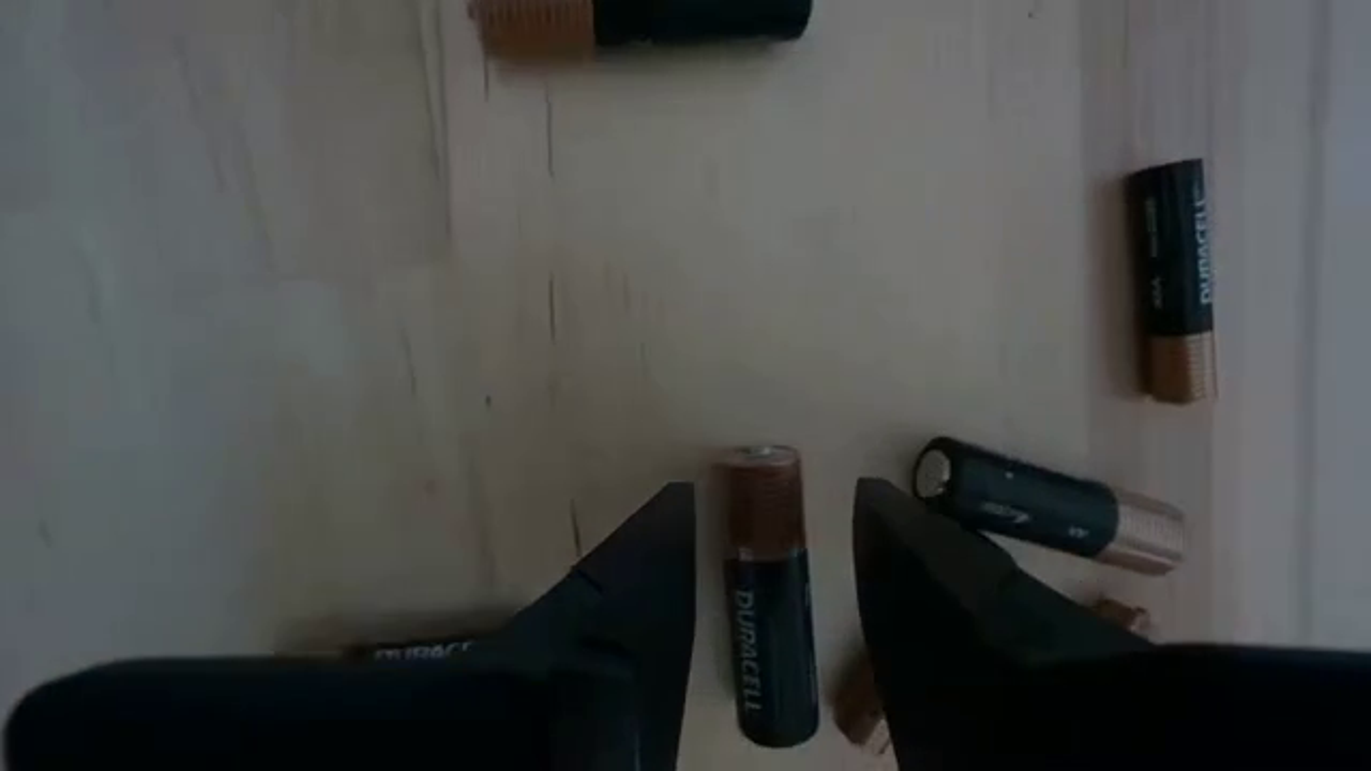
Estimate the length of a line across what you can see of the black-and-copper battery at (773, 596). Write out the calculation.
Real span: about 1.3 cm
Edge pixels: (727, 600), (809, 594)
Span in the image = sqrt((809 - 727)^2 + (600 - 594)^2) = 82 px
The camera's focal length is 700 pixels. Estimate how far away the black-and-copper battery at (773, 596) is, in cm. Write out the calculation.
Depth = focal length * real span / span in the image = 700 * 1.3 / 82 = 11.1 cm
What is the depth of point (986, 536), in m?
0.121
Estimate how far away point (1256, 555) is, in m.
0.141
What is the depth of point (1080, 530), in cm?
11.8
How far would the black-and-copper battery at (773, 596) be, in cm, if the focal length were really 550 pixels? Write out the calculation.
Depth = focal length * real span / span in the image = 550 * 1.3 / 82 = 8.7 cm
